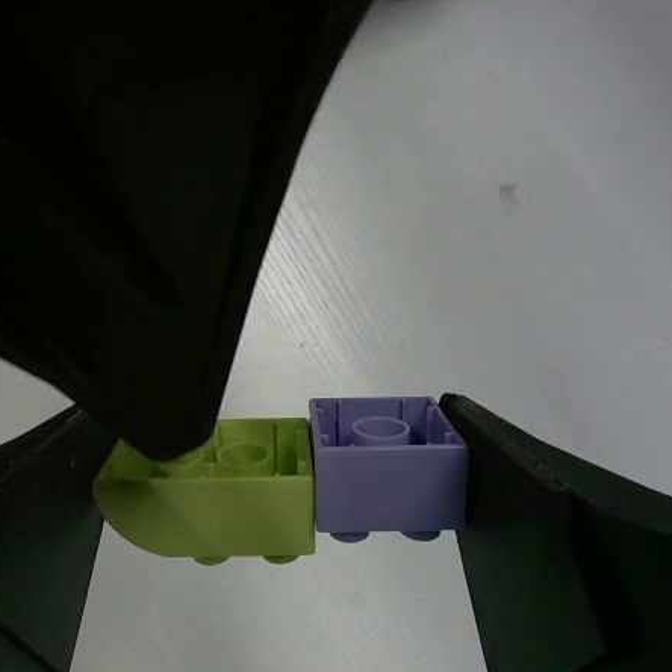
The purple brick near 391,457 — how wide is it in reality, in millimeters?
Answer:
31 millimeters
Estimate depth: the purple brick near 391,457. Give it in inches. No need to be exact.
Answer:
5 inches
